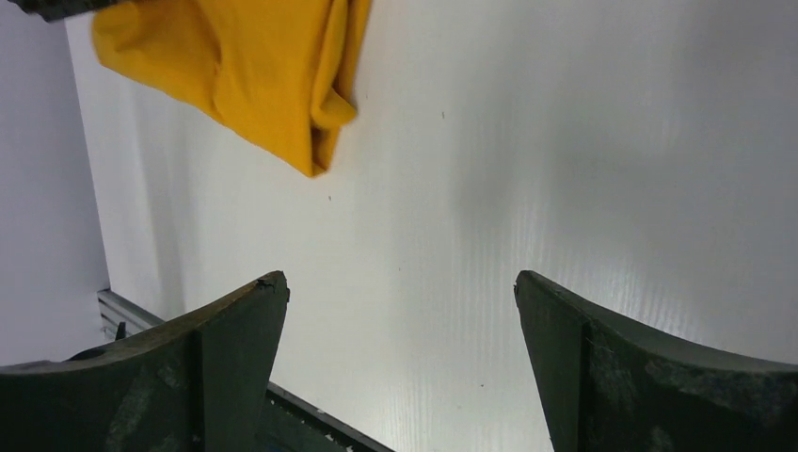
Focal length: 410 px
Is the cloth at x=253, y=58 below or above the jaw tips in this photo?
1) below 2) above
2
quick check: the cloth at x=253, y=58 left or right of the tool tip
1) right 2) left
2
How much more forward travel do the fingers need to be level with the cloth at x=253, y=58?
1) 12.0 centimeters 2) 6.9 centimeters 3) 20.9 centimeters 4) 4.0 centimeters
3
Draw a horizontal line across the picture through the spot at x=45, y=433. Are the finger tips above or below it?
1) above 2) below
1
